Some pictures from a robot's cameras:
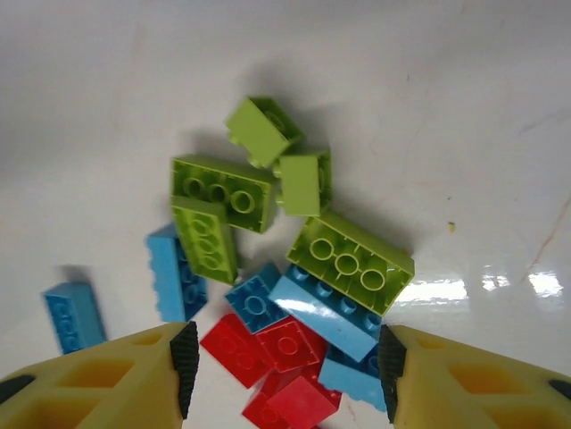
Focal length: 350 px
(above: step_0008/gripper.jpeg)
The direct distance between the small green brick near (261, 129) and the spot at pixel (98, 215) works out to 17.1 cm.
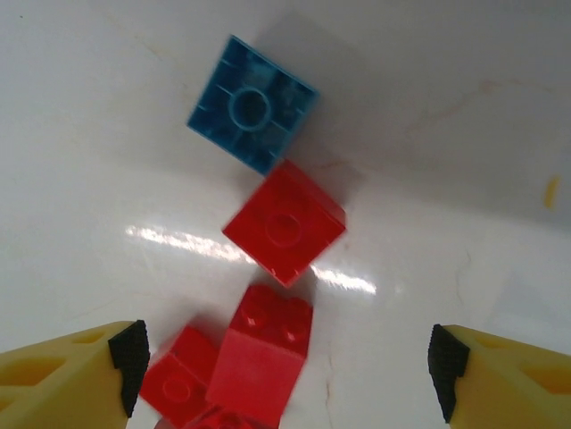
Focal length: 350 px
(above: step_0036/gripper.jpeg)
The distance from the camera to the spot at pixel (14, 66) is 14.2 cm.
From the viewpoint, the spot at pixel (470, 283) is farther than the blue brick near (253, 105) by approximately 2.6 cm.
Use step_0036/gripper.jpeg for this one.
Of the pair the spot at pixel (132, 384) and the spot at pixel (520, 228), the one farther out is the spot at pixel (520, 228).
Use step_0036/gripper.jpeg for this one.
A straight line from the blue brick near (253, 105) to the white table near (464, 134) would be 7.5 cm long.
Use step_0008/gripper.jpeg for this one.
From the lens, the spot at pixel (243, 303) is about 22.6 cm away.
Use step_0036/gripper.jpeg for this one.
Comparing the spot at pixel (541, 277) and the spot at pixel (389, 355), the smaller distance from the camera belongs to the spot at pixel (541, 277).
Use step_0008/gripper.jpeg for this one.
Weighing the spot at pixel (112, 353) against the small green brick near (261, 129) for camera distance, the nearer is the spot at pixel (112, 353).
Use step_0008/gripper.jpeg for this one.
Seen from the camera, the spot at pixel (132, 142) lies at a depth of 24.1 cm.
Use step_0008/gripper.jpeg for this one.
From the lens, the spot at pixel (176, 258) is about 22.0 cm away.
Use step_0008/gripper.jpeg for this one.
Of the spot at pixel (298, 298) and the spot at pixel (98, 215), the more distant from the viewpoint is the spot at pixel (98, 215).
